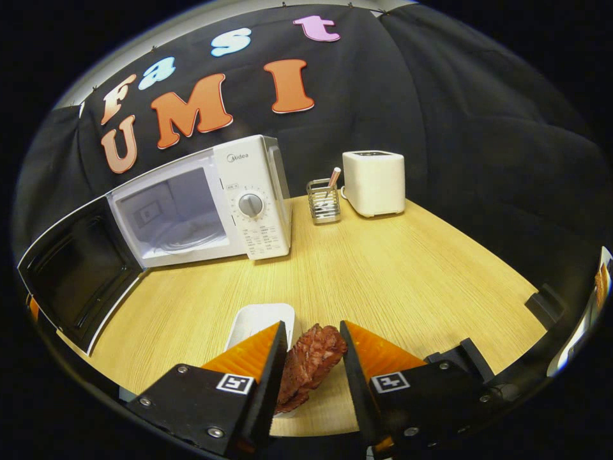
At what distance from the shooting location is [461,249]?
0.279 metres

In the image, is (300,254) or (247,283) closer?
(247,283)

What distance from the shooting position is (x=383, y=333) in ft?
0.612

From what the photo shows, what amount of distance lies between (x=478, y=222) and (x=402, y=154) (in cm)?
42.2

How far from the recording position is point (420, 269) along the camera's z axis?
0.267 meters

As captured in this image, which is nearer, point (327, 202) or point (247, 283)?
point (247, 283)

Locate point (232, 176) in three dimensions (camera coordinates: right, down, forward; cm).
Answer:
(-11.4, -9.3, 28.9)

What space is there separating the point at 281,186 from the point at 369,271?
249 millimetres

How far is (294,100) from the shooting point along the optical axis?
1.988ft

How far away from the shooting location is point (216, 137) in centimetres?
64.7

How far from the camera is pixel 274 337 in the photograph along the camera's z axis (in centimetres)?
11.4

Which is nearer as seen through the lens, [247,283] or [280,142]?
[247,283]

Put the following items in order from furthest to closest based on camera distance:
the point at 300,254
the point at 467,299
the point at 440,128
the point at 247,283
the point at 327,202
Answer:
the point at 440,128
the point at 327,202
the point at 300,254
the point at 247,283
the point at 467,299

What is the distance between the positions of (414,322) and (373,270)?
0.118 meters

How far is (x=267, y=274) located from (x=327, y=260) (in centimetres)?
10.7

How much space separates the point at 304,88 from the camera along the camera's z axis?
582 mm

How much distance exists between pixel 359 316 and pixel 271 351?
15.2 cm

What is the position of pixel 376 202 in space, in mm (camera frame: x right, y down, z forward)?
(153, -68, 424)

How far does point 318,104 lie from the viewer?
618mm

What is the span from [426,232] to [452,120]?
21.59 inches

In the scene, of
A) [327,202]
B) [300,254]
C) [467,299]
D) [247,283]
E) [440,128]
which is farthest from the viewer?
[440,128]

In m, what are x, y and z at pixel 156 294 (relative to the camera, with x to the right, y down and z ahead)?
(-0.315, 0.149, 0.320)

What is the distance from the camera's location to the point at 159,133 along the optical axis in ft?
1.943
